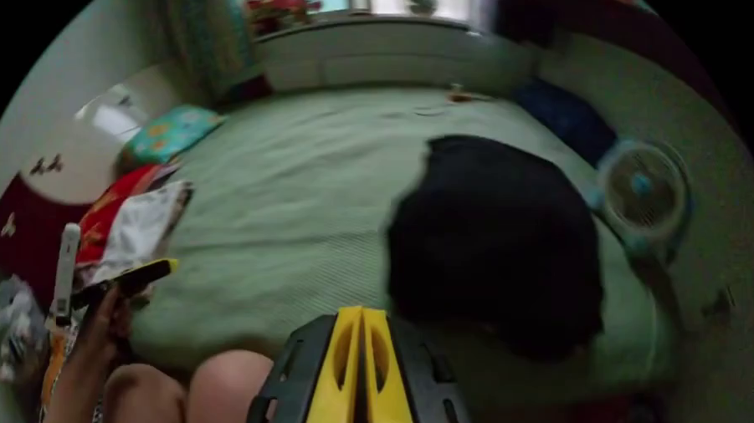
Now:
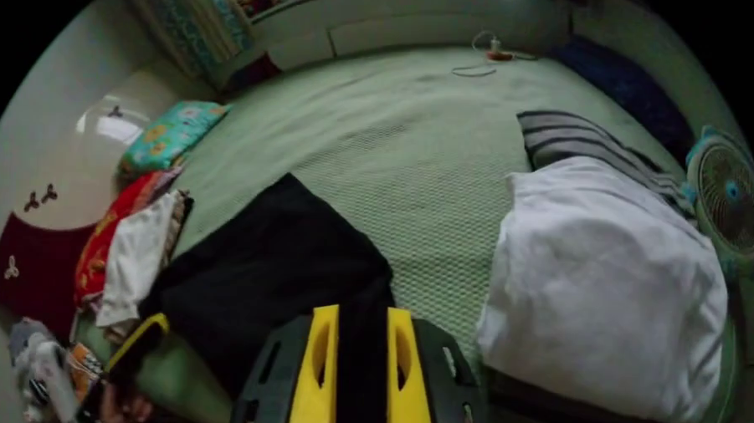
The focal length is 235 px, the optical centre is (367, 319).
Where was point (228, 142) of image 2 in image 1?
[224, 149]
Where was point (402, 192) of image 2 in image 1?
[354, 196]
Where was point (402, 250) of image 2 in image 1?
[350, 228]
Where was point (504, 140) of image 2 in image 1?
hidden
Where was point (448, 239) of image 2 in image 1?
[380, 222]
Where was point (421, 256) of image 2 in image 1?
[361, 231]
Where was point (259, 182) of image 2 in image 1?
[253, 183]
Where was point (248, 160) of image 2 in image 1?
[242, 166]
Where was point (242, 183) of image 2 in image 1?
[238, 182]
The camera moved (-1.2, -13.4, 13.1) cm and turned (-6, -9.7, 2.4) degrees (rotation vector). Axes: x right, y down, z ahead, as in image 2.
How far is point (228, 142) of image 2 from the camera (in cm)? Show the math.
Match in image 1: (224, 149)
Lens distortion: too large to triangulate
Depth ≈ 60.8 cm
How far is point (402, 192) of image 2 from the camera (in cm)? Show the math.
Match in image 1: (354, 196)
Lens distortion: too large to triangulate
Depth ≈ 31.4 cm
